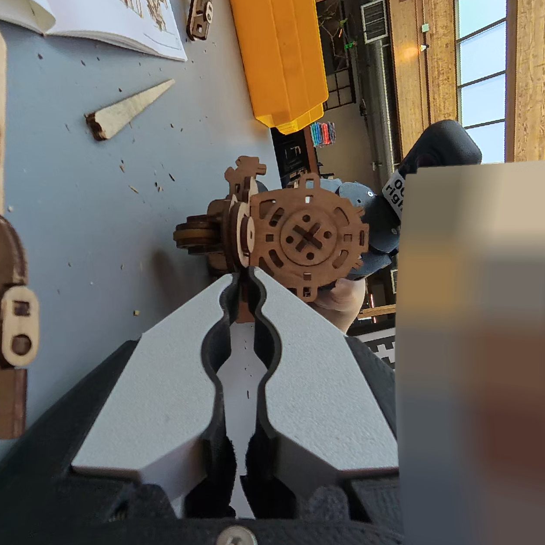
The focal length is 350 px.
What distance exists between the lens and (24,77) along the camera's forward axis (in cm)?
9.4

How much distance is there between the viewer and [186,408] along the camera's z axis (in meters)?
0.072

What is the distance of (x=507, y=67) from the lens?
4.006 meters

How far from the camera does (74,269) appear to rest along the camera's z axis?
0.096m

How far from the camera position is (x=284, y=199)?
0.153 metres

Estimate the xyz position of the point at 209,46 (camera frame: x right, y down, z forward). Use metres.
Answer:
(-0.056, -0.192, 0.320)

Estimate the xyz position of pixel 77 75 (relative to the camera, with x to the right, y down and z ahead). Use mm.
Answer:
(-65, -64, 118)

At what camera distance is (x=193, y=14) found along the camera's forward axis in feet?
0.853

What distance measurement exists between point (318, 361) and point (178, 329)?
0.040 metres

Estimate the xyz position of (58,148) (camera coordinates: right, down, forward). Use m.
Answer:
(-0.062, -0.035, 0.101)

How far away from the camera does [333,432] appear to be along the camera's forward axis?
0.226 ft

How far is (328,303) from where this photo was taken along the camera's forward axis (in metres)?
0.353

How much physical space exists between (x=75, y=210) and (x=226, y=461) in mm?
138

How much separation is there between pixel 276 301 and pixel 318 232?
5.3 cm

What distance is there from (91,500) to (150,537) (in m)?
0.015

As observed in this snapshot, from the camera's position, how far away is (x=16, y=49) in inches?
3.68
